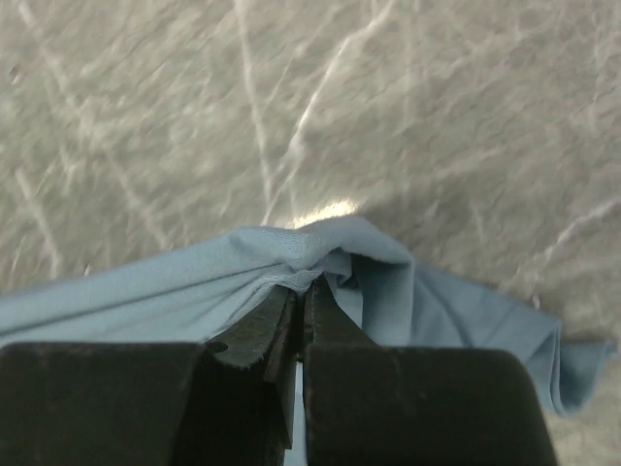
Find the depth of the spot at 599,76. [cm] 21.2 cm
depth of the spot at 179,35
[cm] 29.4 cm
Distance to the spot at 75,48 exceeds distance to the spot at 425,37 by how much? [cm] 9.0 cm
How far into the scene is the spot at 605,143, counting from the camera? [cm] 21.4 cm
